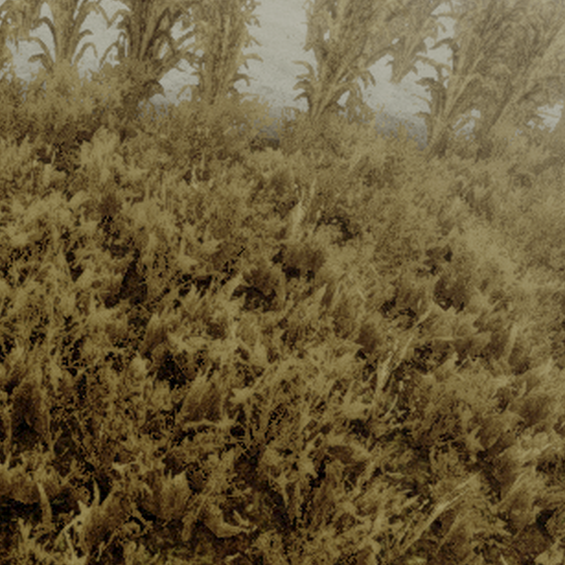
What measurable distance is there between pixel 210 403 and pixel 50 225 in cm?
136

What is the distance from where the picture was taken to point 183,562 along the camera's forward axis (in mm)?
2563

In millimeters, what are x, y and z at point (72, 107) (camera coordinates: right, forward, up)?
(-1560, 4080, 1300)

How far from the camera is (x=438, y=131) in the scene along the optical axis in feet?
21.9

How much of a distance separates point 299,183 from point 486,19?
348cm

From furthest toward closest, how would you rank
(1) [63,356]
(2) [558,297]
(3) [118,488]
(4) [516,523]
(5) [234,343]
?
(2) [558,297]
(4) [516,523]
(5) [234,343]
(1) [63,356]
(3) [118,488]

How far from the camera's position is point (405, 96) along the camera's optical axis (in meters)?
8.48

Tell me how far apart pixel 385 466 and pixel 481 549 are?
0.55 m

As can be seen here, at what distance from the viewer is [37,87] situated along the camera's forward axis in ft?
14.1

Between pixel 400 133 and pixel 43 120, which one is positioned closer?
pixel 43 120

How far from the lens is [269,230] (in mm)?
4001

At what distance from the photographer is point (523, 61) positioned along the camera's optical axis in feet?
22.0

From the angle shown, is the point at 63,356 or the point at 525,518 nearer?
the point at 63,356

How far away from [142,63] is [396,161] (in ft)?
8.00

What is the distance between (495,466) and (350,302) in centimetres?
117

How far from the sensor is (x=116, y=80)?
15.0ft

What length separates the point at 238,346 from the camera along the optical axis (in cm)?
338

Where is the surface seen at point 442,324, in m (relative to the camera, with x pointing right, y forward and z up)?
(1.06, 4.26, -0.25)

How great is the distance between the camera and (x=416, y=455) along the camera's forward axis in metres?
3.56

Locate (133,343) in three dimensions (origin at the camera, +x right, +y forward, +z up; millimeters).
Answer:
(-852, 3339, -324)

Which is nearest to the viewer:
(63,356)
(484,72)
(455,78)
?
(63,356)

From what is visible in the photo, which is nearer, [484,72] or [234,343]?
[234,343]

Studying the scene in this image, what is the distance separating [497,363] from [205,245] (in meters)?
2.13
